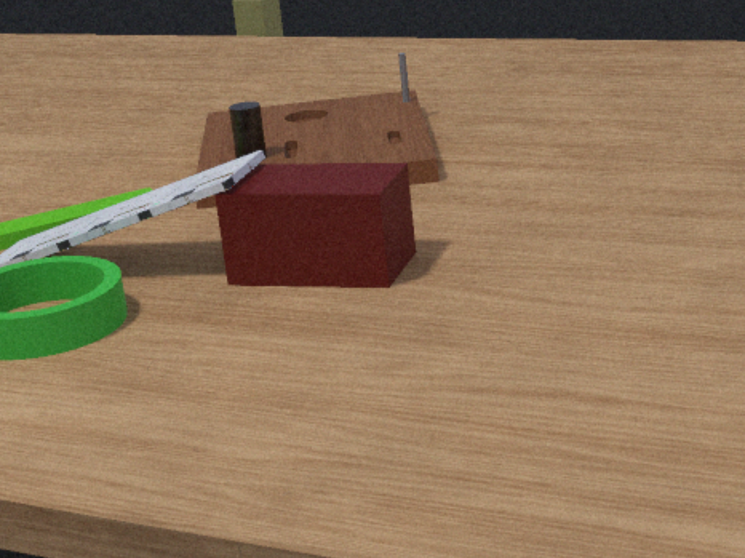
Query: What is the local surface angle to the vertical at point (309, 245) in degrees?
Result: 0
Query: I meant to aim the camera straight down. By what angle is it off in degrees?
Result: 69
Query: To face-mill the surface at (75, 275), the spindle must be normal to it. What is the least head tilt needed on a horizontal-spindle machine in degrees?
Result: 0
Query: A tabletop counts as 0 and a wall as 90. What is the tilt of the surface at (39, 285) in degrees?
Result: 90
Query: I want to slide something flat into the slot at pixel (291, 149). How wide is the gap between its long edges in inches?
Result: 0.4
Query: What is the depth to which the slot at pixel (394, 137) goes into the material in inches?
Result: 0.2
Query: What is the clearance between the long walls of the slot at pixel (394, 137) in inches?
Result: 0.4
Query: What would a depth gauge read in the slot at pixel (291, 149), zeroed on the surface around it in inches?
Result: 0.3
